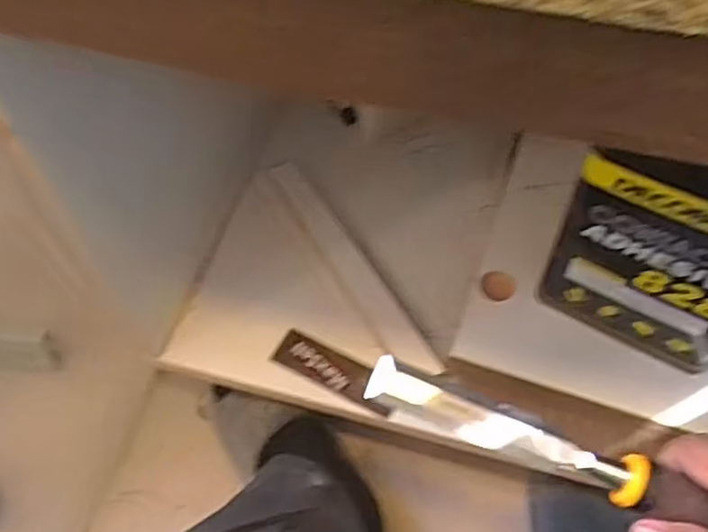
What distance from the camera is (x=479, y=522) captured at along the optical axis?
2.442 ft

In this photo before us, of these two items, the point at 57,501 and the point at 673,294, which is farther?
the point at 57,501

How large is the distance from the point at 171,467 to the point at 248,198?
1.043 feet

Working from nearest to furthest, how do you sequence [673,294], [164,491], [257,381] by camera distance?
[673,294]
[257,381]
[164,491]

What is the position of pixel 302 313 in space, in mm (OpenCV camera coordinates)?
(-54, 49, 711)

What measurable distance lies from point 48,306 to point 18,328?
1.61 inches

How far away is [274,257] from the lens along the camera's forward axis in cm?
74.8

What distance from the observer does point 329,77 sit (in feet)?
0.997

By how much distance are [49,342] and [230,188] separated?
27.9cm

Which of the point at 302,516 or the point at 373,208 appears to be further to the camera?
the point at 373,208

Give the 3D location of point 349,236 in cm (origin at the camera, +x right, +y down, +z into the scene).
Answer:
(-0.4, -3.2, 74.5)

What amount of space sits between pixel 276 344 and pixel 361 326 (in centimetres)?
8.9

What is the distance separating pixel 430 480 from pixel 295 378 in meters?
0.212

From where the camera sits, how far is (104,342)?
817 mm

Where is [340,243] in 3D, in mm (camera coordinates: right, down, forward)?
(-15, -25, 741)

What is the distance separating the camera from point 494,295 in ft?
2.185

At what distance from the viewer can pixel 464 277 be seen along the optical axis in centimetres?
69.6

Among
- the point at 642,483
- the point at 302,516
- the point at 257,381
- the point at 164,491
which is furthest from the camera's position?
the point at 164,491

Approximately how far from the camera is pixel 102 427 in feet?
2.613

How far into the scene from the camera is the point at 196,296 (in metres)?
0.737

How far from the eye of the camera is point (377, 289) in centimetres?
70.0

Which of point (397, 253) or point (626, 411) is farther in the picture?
point (397, 253)

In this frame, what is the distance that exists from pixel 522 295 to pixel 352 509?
0.261 metres
